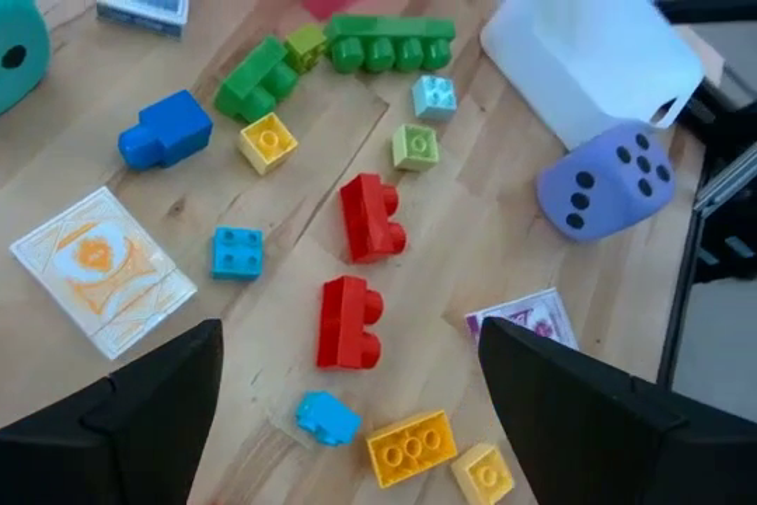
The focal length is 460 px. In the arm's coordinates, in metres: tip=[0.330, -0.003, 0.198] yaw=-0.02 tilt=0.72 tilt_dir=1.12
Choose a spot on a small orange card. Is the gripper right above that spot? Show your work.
Small orange card: pixel (105, 271)
Spot straight below the gripper: (219, 372)
Offset right in the image ≈ -0.076 m
Offset up in the image ≈ 0.058 m
Image right, in the arm's axes = (cos(yaw), sin(yaw)) = (cos(-0.02), sin(-0.02)) = (1.000, -0.020)
Image up, in the arm's axes = (-sin(yaw), cos(yaw)) = (0.020, 1.000)
Move = offset right × image right + offset up × image up = -0.076 × (1.000, -0.020) + 0.058 × (0.020, 1.000) = (-0.075, 0.060) m
Goal = tip + move = (0.330, -0.003) + (-0.075, 0.060) = (0.255, 0.057) m
Length of the move = √((-0.075)² + 0.060²) = 0.096 m
Lined up (within 0.02 m)? 0.096 ≥ 0.02, so no
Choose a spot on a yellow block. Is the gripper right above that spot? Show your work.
Yellow block: pixel (268, 142)
Spot straight below the gripper: (219, 372)
Offset right in the image ≈ 0.024 m
Offset up in the image ≈ 0.169 m
Image right, in the arm's axes = (cos(yaw), sin(yaw)) = (cos(-0.02), sin(-0.02)) = (1.000, -0.020)
Image up, in the arm's axes = (-sin(yaw), cos(yaw)) = (0.020, 1.000)
Move = offset right × image right + offset up × image up = 0.024 × (1.000, -0.020) + 0.169 × (0.020, 1.000) = (0.027, 0.169) m
Goal = tip + move = (0.330, -0.003) + (0.027, 0.169) = (0.357, 0.166) m
Length of the move = √(0.027² + 0.169²) = 0.171 m
Lined up (within 0.02 m)? 0.171 ≥ 0.02, so no
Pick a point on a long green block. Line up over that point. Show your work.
Long green block: pixel (261, 82)
Spot straight below the gripper: (219, 372)
Offset right in the image ≈ 0.015 m
Offset up in the image ≈ 0.214 m
Image right, in the arm's axes = (cos(yaw), sin(yaw)) = (cos(-0.02), sin(-0.02)) = (1.000, -0.020)
Image up, in the arm's axes = (-sin(yaw), cos(yaw)) = (0.020, 1.000)
Move = offset right × image right + offset up × image up = 0.015 × (1.000, -0.020) + 0.214 × (0.020, 1.000) = (0.019, 0.214) m
Goal = tip + move = (0.330, -0.003) + (0.019, 0.214) = (0.349, 0.211) m
Length of the move = √(0.019² + 0.214²) = 0.215 m
Lined up before the move (within 0.02 m)? 0.215 ≥ 0.02, so no
